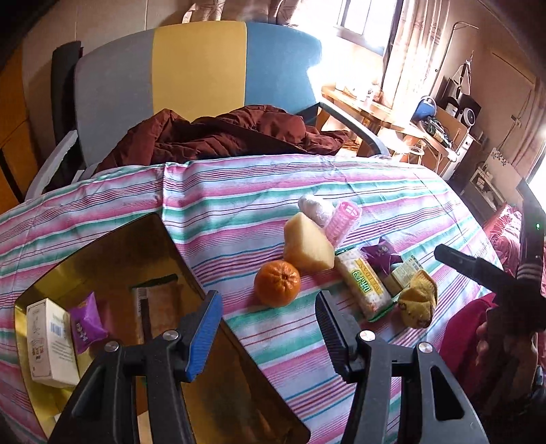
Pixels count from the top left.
What does the orange @ (277, 282) measure across? Round it.
2 in
Along the viewing direction, how far away is the gold tray @ (234, 404)?
1) 26 in
2) 6 in
3) 13 in
2
Tell me the distance between the camera and the orange @ (277, 282).
1) 13 in
2) 5 in
3) 8 in
3
